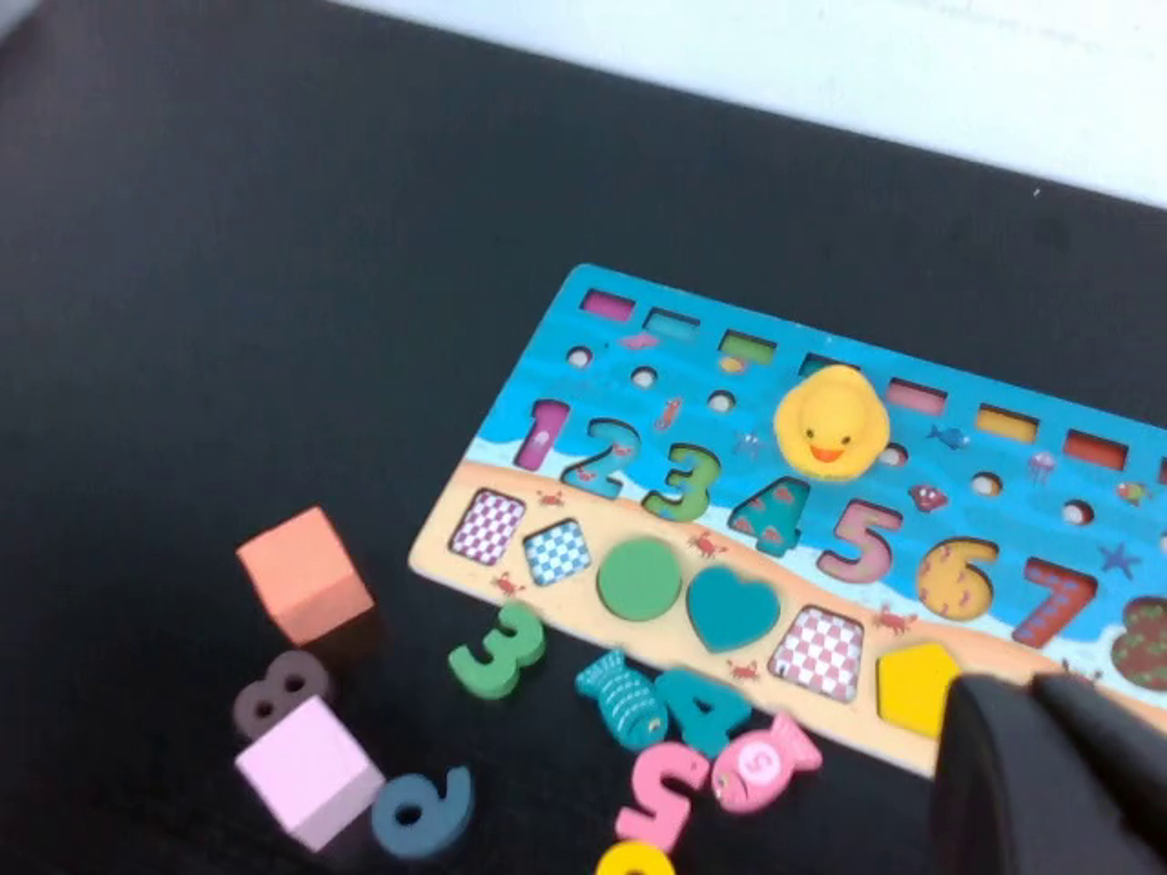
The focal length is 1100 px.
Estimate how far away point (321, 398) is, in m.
0.530
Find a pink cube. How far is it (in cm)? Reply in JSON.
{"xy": [310, 770], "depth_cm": 40.2}
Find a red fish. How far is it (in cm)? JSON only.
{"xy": [925, 496], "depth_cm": 46.7}
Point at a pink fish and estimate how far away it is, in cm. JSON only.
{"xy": [759, 761], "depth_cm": 40.7}
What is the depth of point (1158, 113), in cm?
52.9
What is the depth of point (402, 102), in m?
0.647
